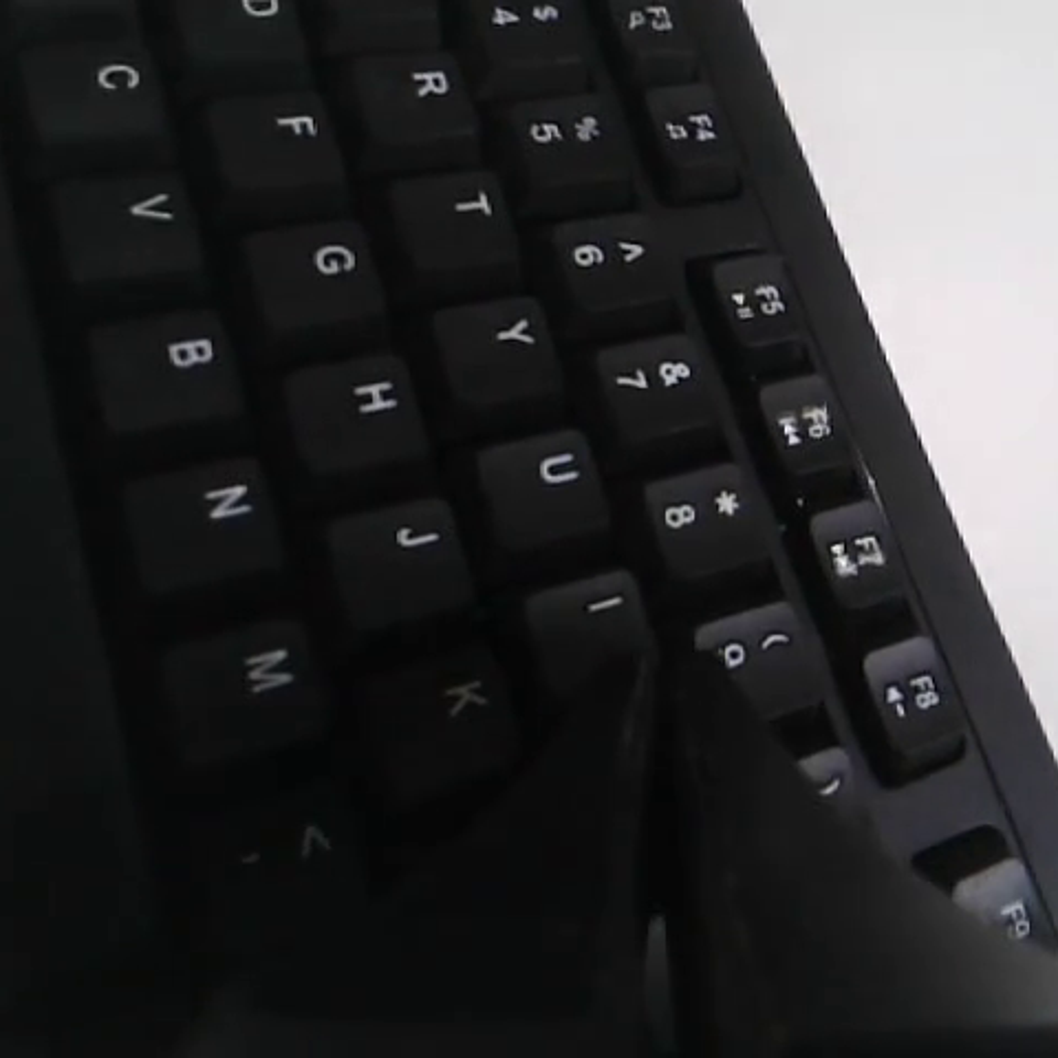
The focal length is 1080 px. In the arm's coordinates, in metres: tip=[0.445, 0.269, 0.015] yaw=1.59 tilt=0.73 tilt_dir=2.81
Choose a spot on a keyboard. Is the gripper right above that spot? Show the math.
Keyboard: pixel (419, 369)
Spot straight below the gripper: (641, 792)
Gap right in the picture: about -0.029 m
Gap up in the picture: about 0.051 m
Picture right, in the arm's axes = (cos(yaw), sin(yaw)) = (cos(1.59), sin(1.59)) = (-0.019, 1.000)
Picture up, in the arm's axes = (-sin(yaw), cos(yaw)) = (-1.000, -0.019)
Move = gap right * picture right + gap up * picture up = -0.029 * (-0.019, 1.000) + 0.051 * (-1.000, -0.019) = (-0.050, -0.030) m
New position = tip + move = (0.445, 0.269) + (-0.050, -0.030) = (0.395, 0.239) m
Length of the move = sqrt((-0.050)^2 + (-0.030)^2) = 0.058 m
Lined up (within 0.02 m)? 0.058 >= 0.02, so no
